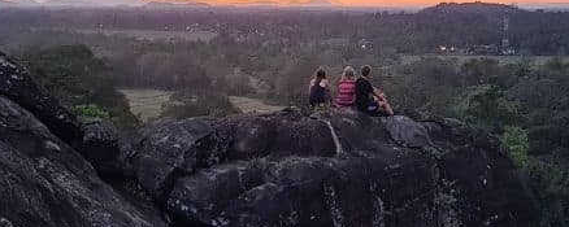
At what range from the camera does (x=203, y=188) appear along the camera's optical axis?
10913mm

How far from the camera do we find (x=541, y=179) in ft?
114

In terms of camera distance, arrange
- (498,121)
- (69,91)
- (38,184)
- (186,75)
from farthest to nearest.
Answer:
1. (186,75)
2. (498,121)
3. (69,91)
4. (38,184)

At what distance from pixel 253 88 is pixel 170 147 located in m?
62.1

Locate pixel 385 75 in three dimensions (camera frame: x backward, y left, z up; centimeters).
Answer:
(-6707, -925, 343)

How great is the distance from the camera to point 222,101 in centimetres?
5575

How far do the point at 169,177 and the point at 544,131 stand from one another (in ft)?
142

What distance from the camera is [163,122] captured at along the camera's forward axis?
12320mm

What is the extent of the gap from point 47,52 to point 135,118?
9282 millimetres

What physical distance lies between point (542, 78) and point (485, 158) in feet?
204

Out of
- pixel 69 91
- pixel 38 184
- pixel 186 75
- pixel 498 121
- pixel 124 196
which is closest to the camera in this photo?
pixel 38 184

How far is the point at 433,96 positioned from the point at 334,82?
8825mm

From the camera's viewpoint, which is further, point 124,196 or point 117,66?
point 117,66

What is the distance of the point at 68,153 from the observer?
10.5 metres

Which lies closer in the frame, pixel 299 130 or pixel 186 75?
pixel 299 130

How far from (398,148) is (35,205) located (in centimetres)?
562

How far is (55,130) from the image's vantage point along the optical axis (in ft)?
37.4

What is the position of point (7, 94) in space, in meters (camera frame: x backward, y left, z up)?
(-11.23, 3.85, 0.30)

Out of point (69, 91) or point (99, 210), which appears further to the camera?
point (69, 91)

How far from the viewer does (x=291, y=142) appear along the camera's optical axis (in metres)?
11.7

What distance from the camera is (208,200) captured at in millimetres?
10822

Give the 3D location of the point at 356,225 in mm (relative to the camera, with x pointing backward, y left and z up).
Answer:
(-10855, -1069, -1629)

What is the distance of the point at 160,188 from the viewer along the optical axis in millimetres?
11287
